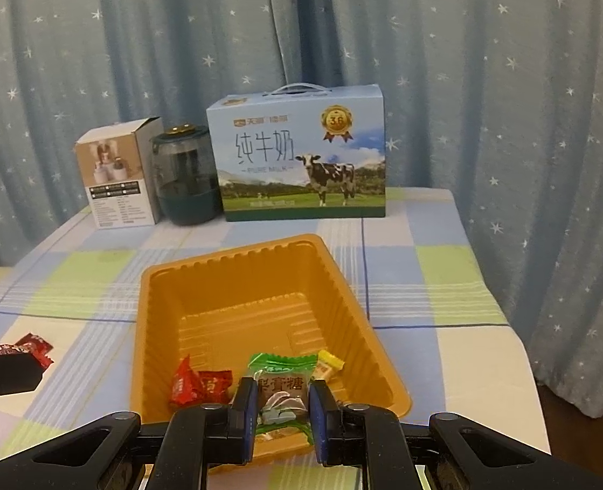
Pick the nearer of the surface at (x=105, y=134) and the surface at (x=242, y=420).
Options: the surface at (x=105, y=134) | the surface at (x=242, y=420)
the surface at (x=242, y=420)
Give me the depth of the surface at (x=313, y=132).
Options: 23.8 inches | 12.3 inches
23.8 inches
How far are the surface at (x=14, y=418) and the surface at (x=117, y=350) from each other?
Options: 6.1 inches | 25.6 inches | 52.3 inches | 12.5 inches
6.1 inches
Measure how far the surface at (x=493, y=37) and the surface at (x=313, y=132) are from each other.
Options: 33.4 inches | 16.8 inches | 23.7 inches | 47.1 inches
16.8 inches
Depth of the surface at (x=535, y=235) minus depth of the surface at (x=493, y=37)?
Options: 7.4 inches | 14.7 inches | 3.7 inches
7.4 inches
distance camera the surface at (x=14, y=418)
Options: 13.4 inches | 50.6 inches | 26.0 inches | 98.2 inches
13.4 inches
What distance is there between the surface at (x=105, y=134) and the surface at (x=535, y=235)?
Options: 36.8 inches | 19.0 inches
36.8 inches
